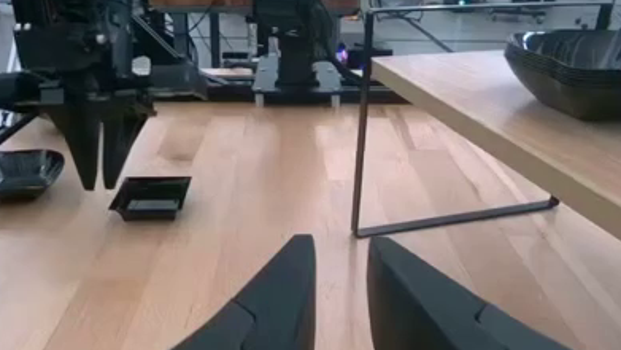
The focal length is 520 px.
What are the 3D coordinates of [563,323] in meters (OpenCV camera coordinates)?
(0.180, 0.106, 0.374)

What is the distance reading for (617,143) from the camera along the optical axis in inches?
9.76

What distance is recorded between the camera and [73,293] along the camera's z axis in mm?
387

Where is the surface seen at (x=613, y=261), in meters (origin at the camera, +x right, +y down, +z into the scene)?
(0.257, 0.073, 0.444)

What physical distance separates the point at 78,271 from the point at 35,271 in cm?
3.5

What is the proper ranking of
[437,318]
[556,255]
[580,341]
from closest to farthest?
[437,318], [580,341], [556,255]

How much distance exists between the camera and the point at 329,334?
14.04 inches

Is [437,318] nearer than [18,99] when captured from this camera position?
Yes

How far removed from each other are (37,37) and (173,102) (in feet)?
1.358

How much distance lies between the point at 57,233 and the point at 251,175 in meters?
0.208

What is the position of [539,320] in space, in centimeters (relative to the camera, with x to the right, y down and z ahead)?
(16.5, 10.5, 37.7)

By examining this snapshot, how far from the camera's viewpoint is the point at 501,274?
0.425 meters

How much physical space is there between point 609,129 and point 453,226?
0.235m

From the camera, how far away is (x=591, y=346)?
355mm

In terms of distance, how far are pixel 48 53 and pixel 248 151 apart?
28.3 centimetres

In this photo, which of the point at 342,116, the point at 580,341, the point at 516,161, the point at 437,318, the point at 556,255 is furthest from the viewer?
the point at 342,116

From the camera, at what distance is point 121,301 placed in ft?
1.252

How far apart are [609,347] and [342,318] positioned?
0.180 metres

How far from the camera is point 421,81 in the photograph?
35.0 cm

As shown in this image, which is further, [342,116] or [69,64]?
[342,116]

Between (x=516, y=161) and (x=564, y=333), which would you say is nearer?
(x=516, y=161)

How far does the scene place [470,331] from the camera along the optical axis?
0.067 meters

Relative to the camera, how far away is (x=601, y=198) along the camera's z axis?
0.202m
